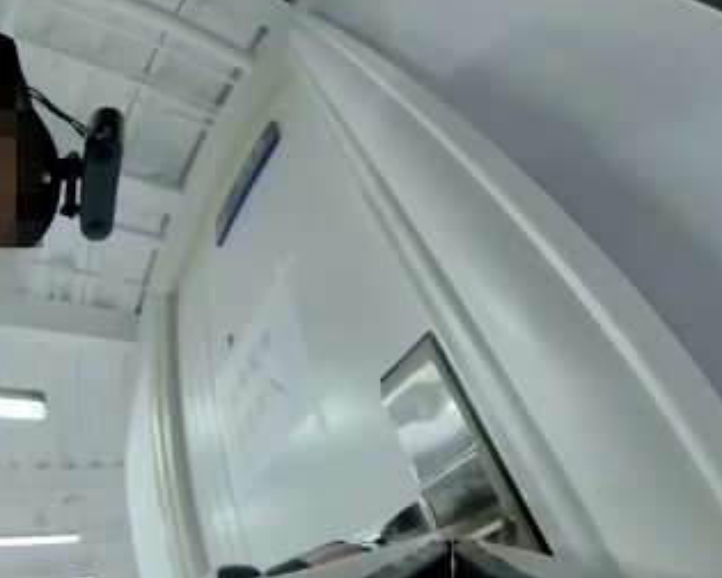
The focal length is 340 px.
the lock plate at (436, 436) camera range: 0.23 m.
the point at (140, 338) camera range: 1.46 m.
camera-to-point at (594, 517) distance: 0.11 m.
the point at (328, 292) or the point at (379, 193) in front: The point at (379, 193).
